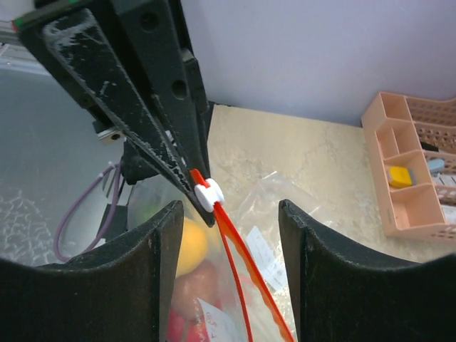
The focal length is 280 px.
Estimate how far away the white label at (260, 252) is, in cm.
48.1
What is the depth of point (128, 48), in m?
0.126
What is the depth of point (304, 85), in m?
0.670
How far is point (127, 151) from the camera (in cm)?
42.1
